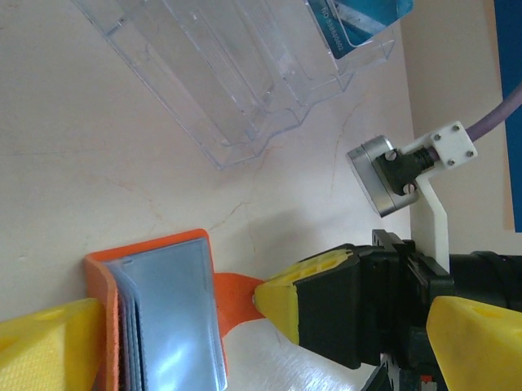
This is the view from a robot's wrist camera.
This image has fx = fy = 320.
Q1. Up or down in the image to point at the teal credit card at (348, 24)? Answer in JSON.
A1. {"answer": "up"}

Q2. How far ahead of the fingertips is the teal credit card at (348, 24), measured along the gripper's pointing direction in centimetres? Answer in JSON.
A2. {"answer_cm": 14.5}

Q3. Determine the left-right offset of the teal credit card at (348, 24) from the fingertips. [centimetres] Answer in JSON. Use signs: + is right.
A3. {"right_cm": 4.9}

